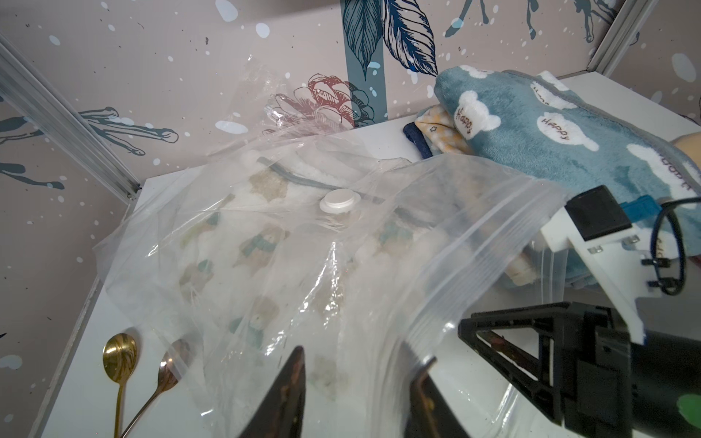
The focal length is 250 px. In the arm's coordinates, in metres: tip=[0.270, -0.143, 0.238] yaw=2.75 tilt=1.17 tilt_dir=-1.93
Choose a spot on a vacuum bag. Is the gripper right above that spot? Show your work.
Vacuum bag: at (246, 265)
Going straight down, the gripper lands at: (366, 404)
Gap right in the picture ≈ -0.160 m
Gap up in the picture ≈ 0.150 m
Picture right, in the arm's axes = (cos(yaw), sin(yaw)) = (cos(2.75), sin(2.75)) = (-0.924, 0.382)
Picture up, in the arm's axes = (-sin(yaw), cos(yaw)) = (-0.382, -0.924)
Move = gap right * picture right + gap up * picture up = -0.160 * (-0.924, 0.382) + 0.150 * (-0.382, -0.924) = (0.091, -0.200) m
Target = tip + move = (0.270, -0.143) + (0.091, -0.200) = (0.361, -0.343) m
Length of the move = sqrt(0.091^2 + (-0.200)^2) = 0.220 m
Lined up (within 0.02 m)? 0.220 >= 0.02, so no
